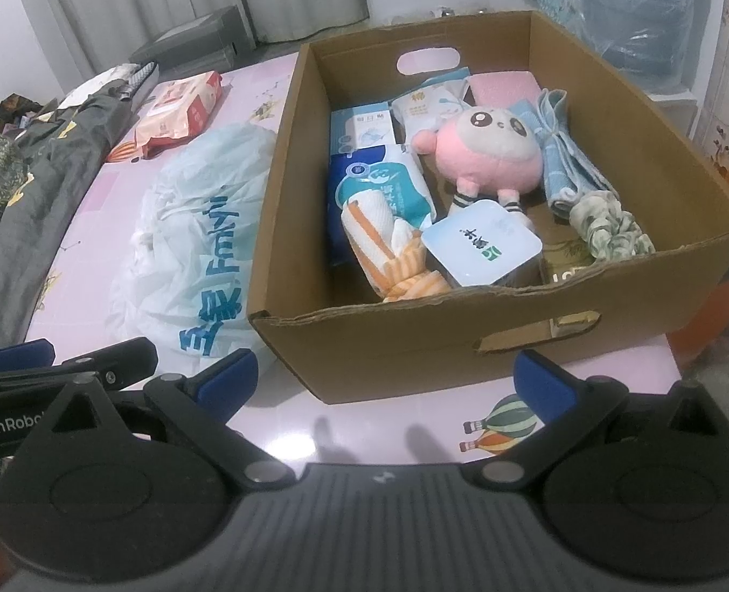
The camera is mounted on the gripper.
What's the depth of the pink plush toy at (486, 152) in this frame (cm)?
It's about 28.9 cm away.
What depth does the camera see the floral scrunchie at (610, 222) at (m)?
That's 0.228 m.
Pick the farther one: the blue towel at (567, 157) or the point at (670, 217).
The blue towel at (567, 157), by depth.
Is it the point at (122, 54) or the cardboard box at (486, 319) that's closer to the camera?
The cardboard box at (486, 319), it seems.
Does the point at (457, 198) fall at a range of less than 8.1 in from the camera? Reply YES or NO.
NO
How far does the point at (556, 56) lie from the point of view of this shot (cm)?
It's roughly 32.8 cm from the lens.
